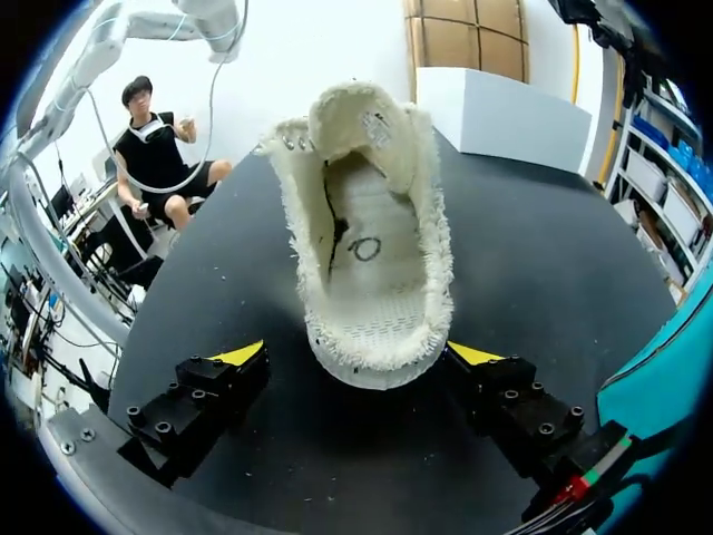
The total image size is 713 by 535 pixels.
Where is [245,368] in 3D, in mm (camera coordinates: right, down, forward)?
(-46, 43, 83)

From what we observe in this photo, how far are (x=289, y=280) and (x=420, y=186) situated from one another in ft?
0.360

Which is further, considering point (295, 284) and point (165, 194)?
point (165, 194)

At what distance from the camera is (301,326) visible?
139 millimetres

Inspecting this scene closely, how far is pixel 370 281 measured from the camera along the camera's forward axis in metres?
0.144

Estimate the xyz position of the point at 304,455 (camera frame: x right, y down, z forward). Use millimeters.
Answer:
(-26, 95, 86)

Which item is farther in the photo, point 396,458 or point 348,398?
point 348,398

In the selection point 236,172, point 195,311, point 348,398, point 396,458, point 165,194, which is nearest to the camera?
point 396,458

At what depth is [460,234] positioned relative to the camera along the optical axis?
0.184 metres

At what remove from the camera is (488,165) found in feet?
0.931

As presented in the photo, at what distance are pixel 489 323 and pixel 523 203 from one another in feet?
0.575

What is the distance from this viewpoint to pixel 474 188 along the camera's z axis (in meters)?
0.236

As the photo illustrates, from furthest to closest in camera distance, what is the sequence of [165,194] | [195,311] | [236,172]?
[165,194], [236,172], [195,311]

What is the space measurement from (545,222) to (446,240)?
0.618 ft

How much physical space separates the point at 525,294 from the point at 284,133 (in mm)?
193

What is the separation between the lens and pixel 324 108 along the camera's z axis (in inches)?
4.60

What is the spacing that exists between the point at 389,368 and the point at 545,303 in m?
0.136

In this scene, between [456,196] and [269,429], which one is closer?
[269,429]

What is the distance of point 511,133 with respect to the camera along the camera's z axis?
0.897 feet

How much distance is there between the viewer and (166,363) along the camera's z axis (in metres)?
0.118

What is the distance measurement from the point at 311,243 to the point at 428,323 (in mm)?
67

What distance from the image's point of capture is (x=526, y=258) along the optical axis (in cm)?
15.9

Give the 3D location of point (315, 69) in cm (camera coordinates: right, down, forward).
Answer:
(-25.1, -119.4, 106.5)
